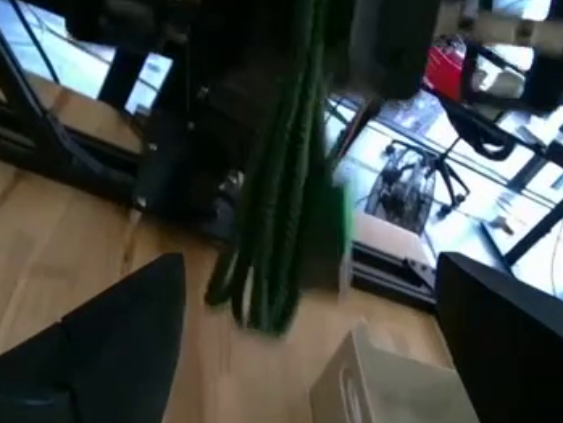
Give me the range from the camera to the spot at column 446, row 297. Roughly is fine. roughly 10 cm
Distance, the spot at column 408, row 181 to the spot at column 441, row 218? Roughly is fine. roughly 39 cm
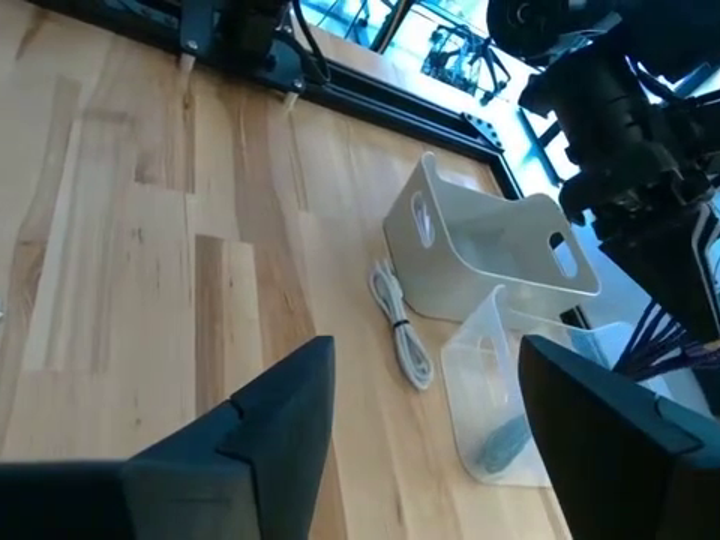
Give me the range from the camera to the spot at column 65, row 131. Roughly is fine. roughly 36 cm
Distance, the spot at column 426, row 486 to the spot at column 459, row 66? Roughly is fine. roughly 314 cm
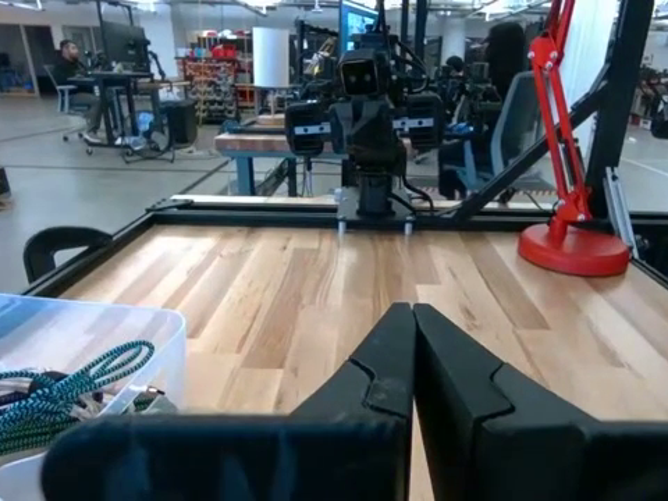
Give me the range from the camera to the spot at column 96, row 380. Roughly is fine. roughly 31 cm
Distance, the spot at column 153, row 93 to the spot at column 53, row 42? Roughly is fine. roughly 109 cm
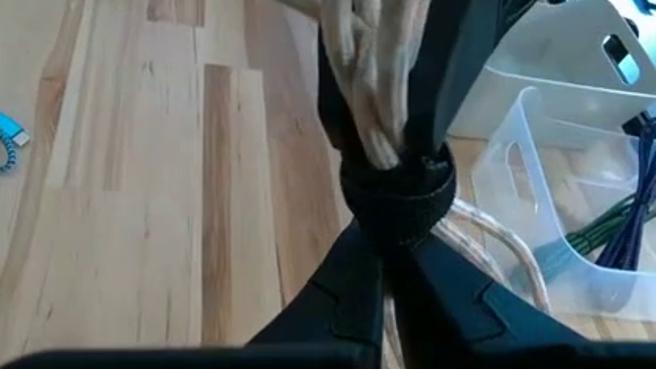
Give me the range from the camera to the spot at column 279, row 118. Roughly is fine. roughly 37 cm
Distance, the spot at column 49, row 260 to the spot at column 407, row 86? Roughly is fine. roughly 26 cm
